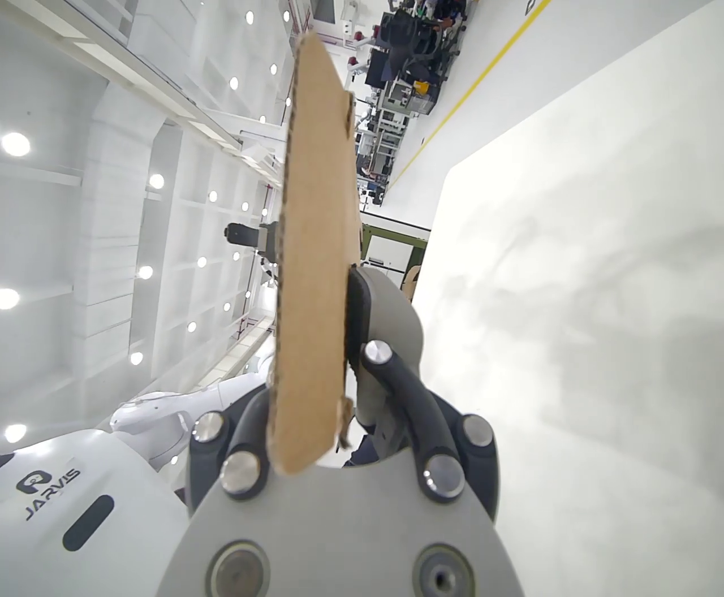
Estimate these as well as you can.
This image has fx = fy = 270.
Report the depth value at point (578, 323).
~0.233 meters
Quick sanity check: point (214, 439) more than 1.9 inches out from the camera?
Yes
